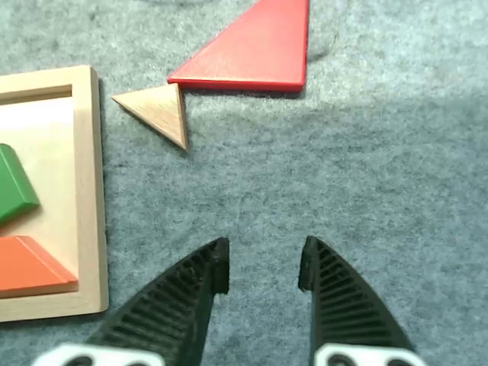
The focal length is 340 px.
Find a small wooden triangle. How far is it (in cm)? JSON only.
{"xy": [161, 110], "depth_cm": 16.7}
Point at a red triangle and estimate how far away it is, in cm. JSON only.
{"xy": [255, 49], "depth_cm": 17.1}
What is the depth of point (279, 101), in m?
0.18
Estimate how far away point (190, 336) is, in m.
0.08
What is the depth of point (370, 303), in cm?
9.7
